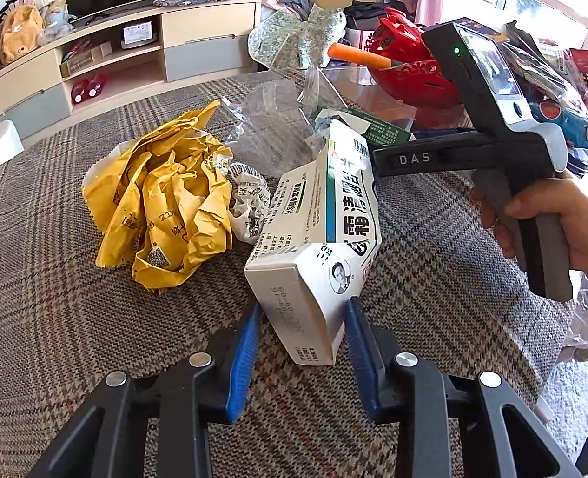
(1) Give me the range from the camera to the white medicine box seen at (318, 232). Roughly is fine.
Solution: About 12 cm
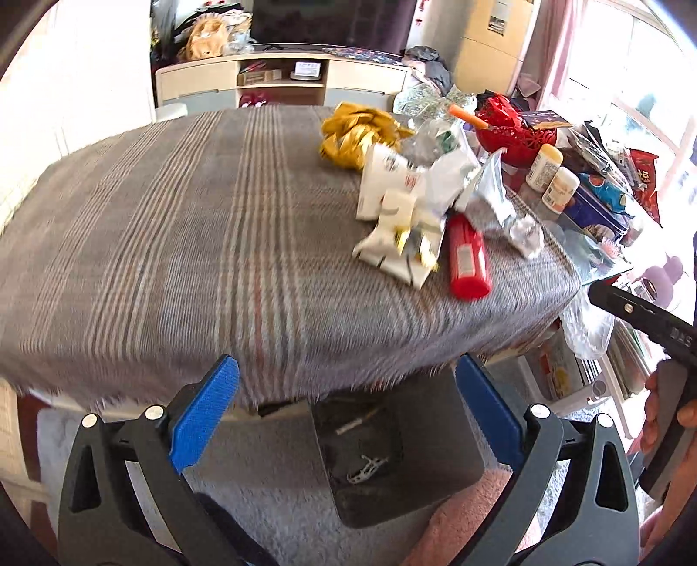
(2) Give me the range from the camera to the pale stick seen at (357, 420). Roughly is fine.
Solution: About 47 cm
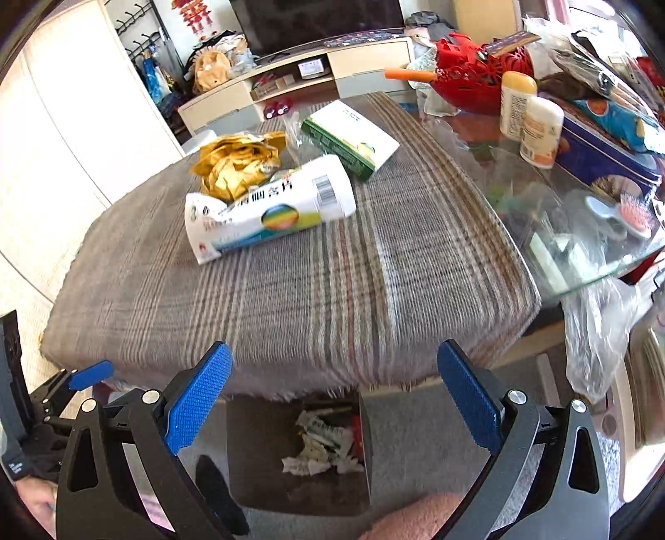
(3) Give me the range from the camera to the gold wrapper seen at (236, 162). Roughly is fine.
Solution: About 27 cm
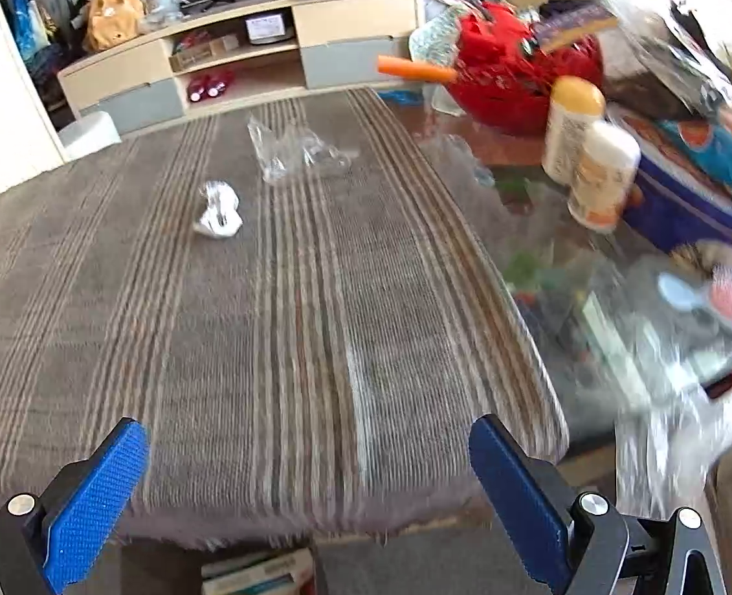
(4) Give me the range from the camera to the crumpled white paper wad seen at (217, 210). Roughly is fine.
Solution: About 31 cm
